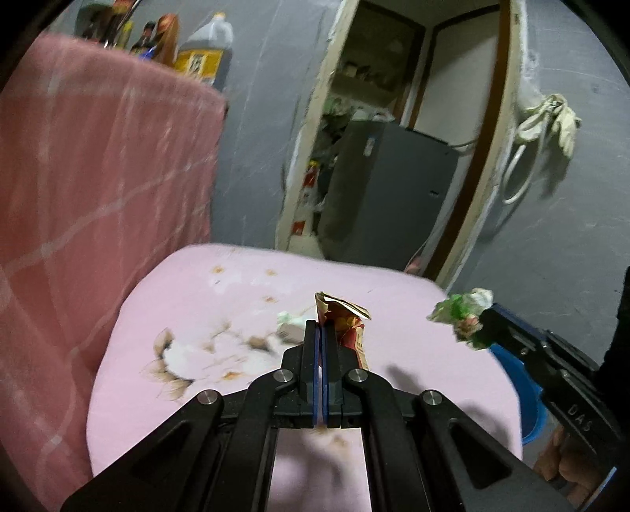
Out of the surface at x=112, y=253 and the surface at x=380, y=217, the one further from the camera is the surface at x=380, y=217.
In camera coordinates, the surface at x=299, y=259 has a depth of 0.366 m.
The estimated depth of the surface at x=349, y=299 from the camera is 0.310 m.
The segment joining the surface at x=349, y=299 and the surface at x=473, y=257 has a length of 0.860 m.
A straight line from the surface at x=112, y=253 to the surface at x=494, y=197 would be 1.113 m long.
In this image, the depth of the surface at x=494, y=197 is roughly 0.748 m.
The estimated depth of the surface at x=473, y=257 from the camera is 0.885 m.
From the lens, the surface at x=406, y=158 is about 1.000 m away.
